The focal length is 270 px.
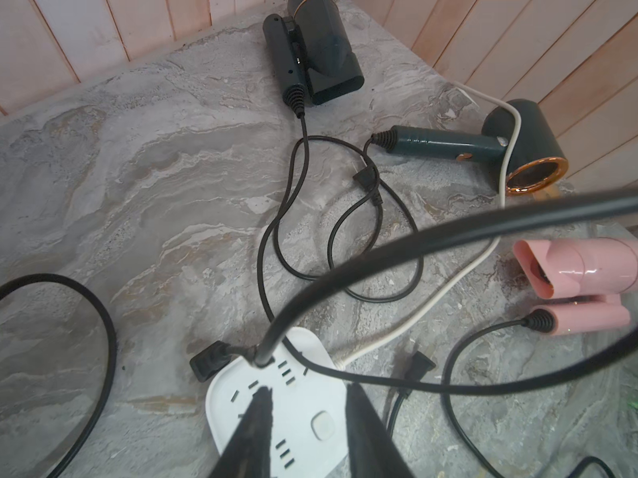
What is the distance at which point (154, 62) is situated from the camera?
317mm

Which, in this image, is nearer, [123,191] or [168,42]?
[123,191]

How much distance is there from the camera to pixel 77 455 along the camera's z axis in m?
0.171

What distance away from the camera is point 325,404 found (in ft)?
0.654

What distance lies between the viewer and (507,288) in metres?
0.337

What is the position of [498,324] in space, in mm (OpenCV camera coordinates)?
(198, 88, 303)

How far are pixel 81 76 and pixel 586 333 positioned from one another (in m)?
0.659

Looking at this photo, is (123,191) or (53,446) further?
(123,191)

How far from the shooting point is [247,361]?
19.6 centimetres

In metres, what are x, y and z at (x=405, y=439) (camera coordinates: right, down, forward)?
(0.075, 0.166, 0.235)

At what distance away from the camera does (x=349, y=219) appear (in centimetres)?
31.0

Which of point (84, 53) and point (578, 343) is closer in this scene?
point (84, 53)

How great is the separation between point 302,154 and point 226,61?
16.0cm

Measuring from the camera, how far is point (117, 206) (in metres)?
0.242

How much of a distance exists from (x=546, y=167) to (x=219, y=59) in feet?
1.466

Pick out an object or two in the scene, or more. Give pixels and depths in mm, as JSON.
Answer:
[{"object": "white power strip", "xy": [302, 418], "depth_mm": 192}]

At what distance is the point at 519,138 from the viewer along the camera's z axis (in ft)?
1.194

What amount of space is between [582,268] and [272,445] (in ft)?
1.173
